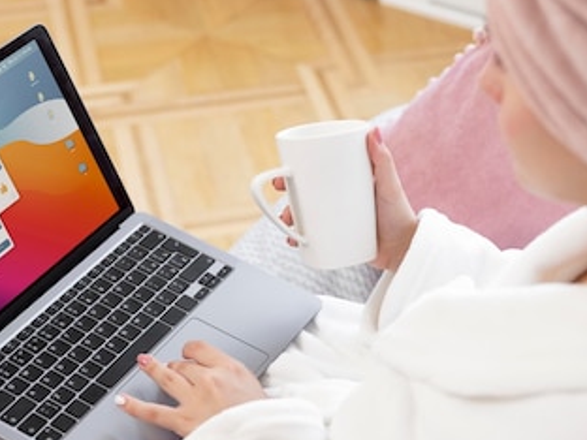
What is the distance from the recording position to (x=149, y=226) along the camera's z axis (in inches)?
64.7

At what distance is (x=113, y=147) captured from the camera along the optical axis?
111 inches

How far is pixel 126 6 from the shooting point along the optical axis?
3261 mm

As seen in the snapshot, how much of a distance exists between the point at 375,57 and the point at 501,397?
2.08 m

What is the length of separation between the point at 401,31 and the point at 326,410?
1.89 meters

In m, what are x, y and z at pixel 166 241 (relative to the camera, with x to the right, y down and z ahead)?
(-0.14, 0.02, 1.63)

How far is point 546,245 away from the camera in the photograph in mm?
1191

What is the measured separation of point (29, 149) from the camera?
153cm

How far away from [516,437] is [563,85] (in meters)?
0.26

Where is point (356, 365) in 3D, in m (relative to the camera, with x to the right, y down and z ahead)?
(0.06, 0.15, 1.48)

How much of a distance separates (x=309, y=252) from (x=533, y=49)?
0.57 meters

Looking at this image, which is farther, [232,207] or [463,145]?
[232,207]

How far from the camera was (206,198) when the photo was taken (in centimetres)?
268

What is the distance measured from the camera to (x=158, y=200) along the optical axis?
2673 millimetres

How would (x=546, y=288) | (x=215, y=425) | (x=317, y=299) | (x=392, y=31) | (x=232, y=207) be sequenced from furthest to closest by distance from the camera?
1. (x=392, y=31)
2. (x=232, y=207)
3. (x=317, y=299)
4. (x=215, y=425)
5. (x=546, y=288)

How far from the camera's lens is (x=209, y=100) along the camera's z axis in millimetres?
2952

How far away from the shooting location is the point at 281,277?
1.71m

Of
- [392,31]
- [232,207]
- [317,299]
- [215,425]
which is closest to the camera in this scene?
[215,425]

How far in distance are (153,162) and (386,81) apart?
54cm

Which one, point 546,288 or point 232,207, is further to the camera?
point 232,207

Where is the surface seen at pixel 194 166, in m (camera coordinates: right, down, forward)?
(-0.19, -0.10, 2.76)

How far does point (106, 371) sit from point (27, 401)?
87mm

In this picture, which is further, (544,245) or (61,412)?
(61,412)
